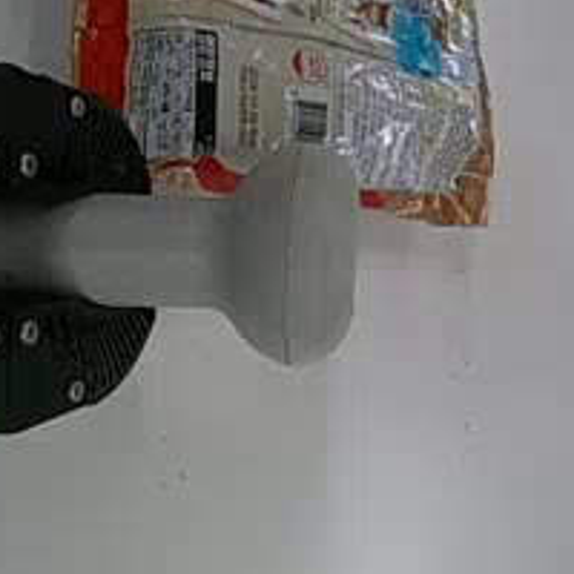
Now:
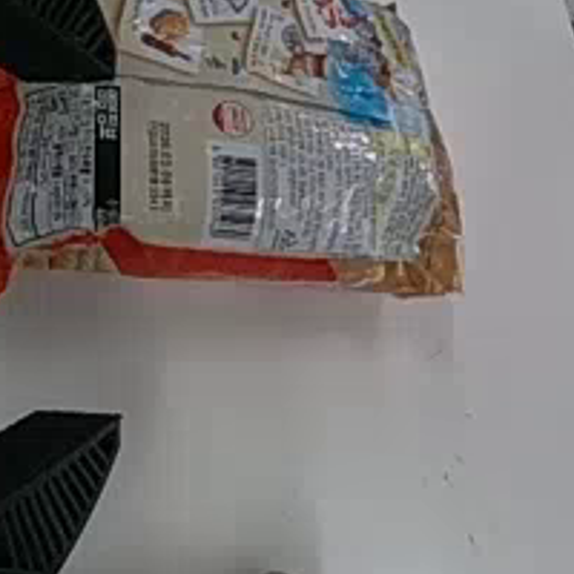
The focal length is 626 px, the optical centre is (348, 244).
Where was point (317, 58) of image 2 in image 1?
[381, 8]
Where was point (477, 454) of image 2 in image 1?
[480, 359]
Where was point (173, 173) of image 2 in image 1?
[259, 114]
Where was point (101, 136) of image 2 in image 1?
[202, 79]
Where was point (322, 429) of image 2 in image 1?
[355, 328]
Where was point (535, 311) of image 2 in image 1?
[547, 241]
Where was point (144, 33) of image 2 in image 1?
out of view
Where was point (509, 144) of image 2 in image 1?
[547, 81]
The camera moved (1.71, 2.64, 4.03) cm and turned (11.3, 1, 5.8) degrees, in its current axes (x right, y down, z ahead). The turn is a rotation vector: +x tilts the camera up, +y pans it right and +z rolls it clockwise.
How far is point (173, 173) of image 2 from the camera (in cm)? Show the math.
In image 1: (259, 114)
Lens distortion: small
Without the rotation = (259, 114) rotated by (-11.3, -1, -5.8) degrees = (243, 249)
Shift in y = 249 − 173 = 76 px
Pixels from centre = 249 − 244 = 5 px
Depth = (focal length × move down − pixels from centre × move ahead) / shift = (626 × 2.64 − 5 × 4.03) / 76 = (1652.64 − 20.15) / 76 = 1632.49 / 76 = 21.5 cm
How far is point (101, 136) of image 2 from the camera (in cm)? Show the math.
In image 1: (202, 79)
Lens distortion: small
Without the rotation = (202, 79) rotated by (-11.3, -1, -5.8) degrees = (185, 221)
Shift in y = 221 − 136 = 85 px
Pixels from centre = 221 − 244 = -23 px
Depth = (focal length × move down − pixels from centre × move ahead) / shift = (626 × 2.64 − (-23) × 4.03) / 85 = (1652.64 − (-92.69)) / 85 = 1745.33 / 85 = 20.5 cm
